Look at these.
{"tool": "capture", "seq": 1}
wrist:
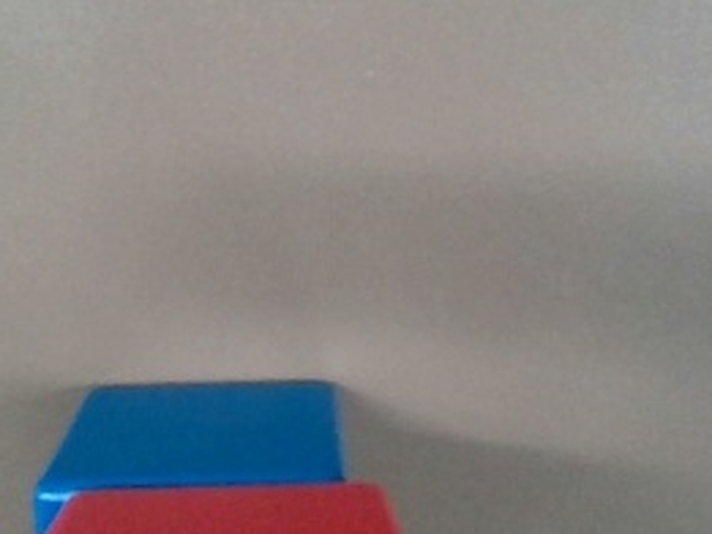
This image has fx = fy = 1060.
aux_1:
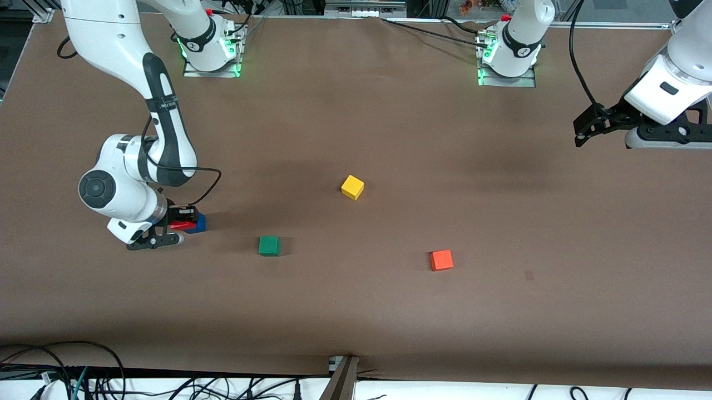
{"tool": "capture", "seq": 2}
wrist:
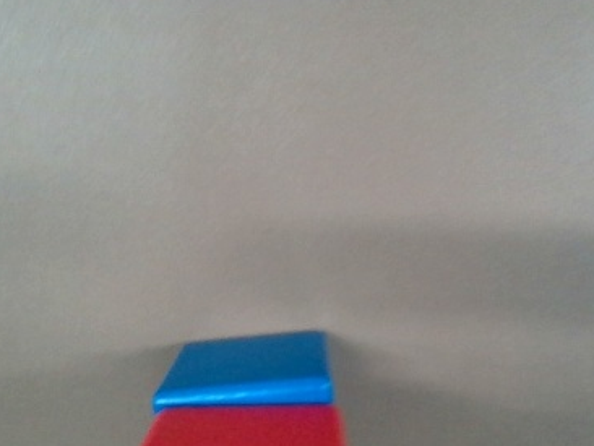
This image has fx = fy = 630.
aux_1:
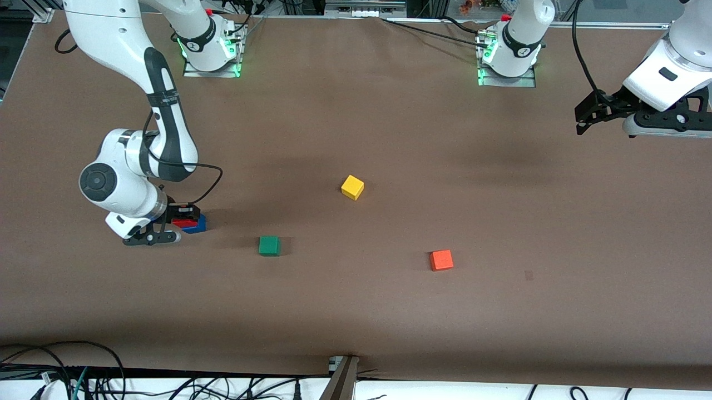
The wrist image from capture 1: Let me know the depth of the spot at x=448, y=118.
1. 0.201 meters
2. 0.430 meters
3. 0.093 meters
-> 1. 0.201 meters
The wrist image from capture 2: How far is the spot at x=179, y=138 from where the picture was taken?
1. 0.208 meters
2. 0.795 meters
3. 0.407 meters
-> 1. 0.208 meters
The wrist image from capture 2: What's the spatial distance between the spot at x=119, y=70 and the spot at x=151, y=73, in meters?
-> 0.010 meters
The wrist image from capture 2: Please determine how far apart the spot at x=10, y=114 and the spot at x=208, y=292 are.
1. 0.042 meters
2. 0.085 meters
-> 2. 0.085 meters
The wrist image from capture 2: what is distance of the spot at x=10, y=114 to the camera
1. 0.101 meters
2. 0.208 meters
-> 2. 0.208 meters
